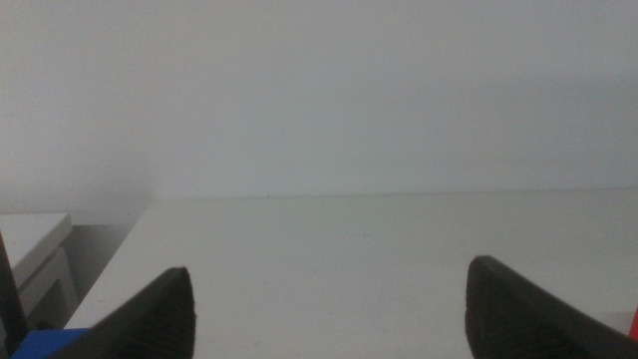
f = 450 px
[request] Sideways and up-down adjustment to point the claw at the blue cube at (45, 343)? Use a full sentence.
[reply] For a straight-on approach to the blue cube at (45, 343), shift the end effector 19.2 centimetres to the left and 14.5 centimetres down.
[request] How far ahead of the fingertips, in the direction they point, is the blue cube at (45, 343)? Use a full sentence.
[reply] The remaining forward travel before the fingers are even with the blue cube at (45, 343) is 15.1 centimetres.
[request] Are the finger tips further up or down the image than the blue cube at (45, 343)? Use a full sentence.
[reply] In the image, the finger tips appear further up.
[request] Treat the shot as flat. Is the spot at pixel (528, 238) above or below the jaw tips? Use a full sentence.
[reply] In the shot, the spot at pixel (528, 238) is above the jaw tips.
